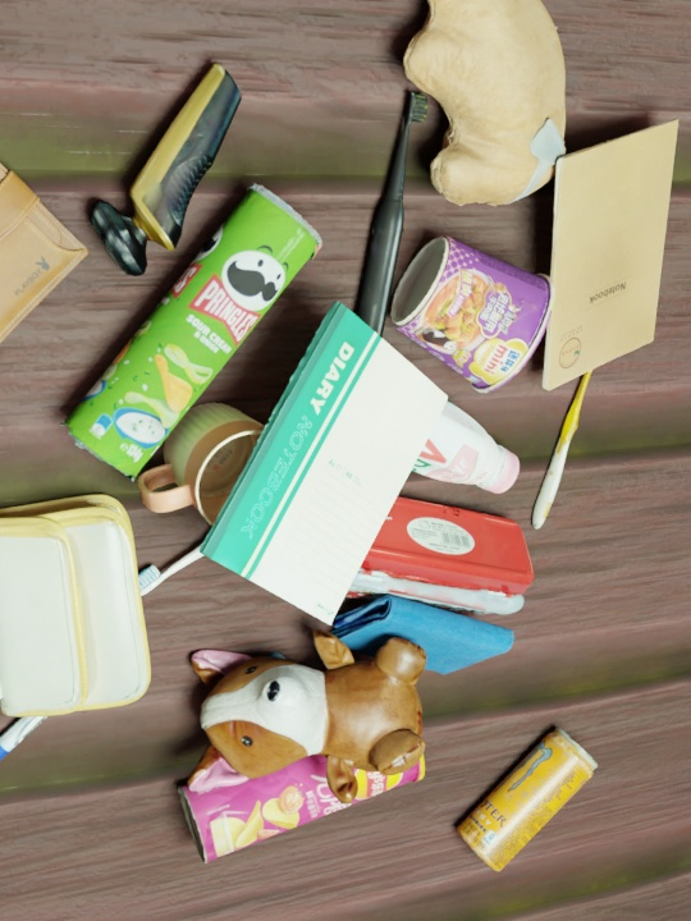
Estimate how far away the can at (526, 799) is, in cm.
116.0
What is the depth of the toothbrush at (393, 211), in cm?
95.3
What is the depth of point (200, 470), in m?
0.87
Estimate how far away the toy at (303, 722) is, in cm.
97.8
